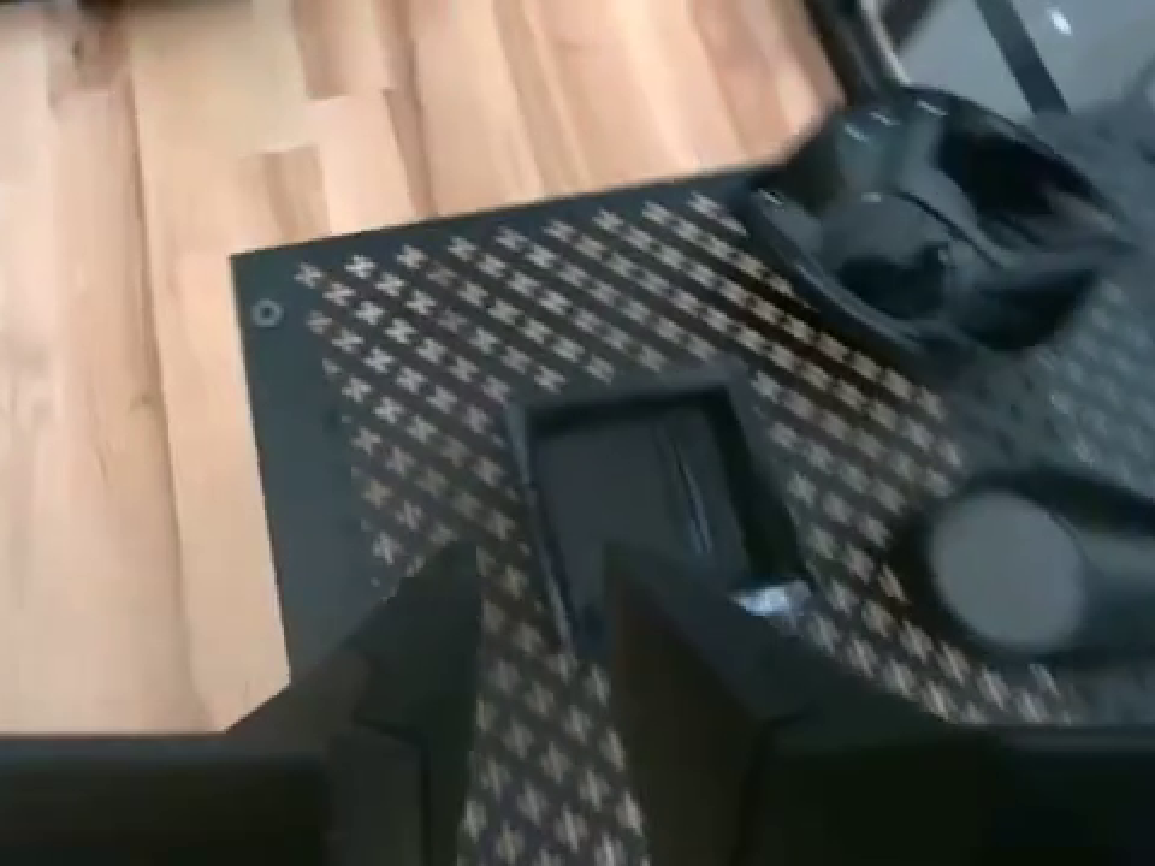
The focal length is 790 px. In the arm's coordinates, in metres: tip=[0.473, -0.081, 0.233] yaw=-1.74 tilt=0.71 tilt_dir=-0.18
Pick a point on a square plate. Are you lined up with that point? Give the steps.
Square plate: pixel (634, 482)
Where the gripper would land if it went straight down: (509, 645)
Offset right in the image ≈ 0.033 m
Offset up in the image ≈ 0.040 m
Image right, in the arm's axes = (cos(yaw), sin(yaw)) = (cos(-1.74), sin(-1.74)) = (-0.168, -0.986)
Image up, in the arm's axes = (-sin(yaw), cos(yaw)) = (0.986, -0.168)
Move = offset right × image right + offset up × image up = 0.033 × (-0.168, -0.986) + 0.040 × (0.986, -0.168) = (0.034, -0.039) m
Goal = tip + move = (0.473, -0.081) + (0.034, -0.039) = (0.507, -0.120) m
Distance to move = √(0.034² + (-0.039)²) = 0.052 m
Lined up (within 0.02 m)? 0.052 ≥ 0.02, so no
